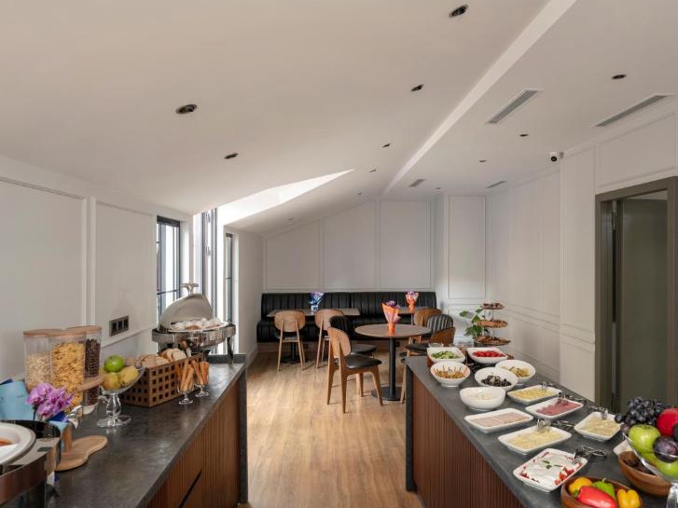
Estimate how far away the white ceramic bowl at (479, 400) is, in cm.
223.2
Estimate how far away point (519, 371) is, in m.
2.79
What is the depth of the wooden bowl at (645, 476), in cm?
145.5
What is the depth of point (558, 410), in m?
2.17
